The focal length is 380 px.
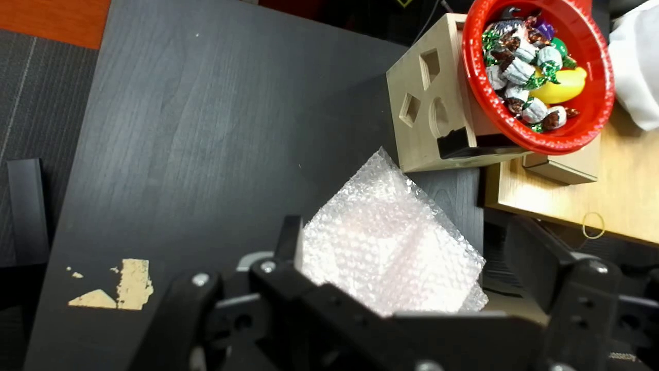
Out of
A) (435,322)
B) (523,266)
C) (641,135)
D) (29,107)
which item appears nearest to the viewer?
(435,322)

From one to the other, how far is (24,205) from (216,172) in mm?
834

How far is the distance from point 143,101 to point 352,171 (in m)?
0.252

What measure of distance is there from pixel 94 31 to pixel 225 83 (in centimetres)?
100.1

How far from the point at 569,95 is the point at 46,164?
1.207 metres

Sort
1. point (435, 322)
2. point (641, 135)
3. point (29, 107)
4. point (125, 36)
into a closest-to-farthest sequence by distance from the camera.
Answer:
point (435, 322) → point (125, 36) → point (641, 135) → point (29, 107)

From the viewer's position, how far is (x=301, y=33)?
0.490 meters

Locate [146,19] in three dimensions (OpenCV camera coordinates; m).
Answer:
(-0.211, -0.190, 0.429)

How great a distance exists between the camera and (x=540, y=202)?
542mm

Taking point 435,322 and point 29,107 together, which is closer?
point 435,322

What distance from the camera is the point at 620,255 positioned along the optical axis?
1589mm

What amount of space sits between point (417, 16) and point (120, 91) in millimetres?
1486

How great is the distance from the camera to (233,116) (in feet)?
1.452

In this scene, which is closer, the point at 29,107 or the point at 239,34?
the point at 239,34

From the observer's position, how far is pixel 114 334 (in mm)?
369

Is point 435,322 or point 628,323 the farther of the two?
point 628,323

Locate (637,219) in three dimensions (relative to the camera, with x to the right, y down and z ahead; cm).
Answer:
(48.3, 5.2, 59.9)

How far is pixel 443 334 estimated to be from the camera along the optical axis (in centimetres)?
8.9

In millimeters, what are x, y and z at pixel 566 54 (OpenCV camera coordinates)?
(245, -137, 395)

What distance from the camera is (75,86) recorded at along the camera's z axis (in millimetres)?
1086

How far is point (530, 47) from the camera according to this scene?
34.9 cm

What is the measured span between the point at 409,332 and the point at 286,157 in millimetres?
381

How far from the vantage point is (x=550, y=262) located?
5.08 inches
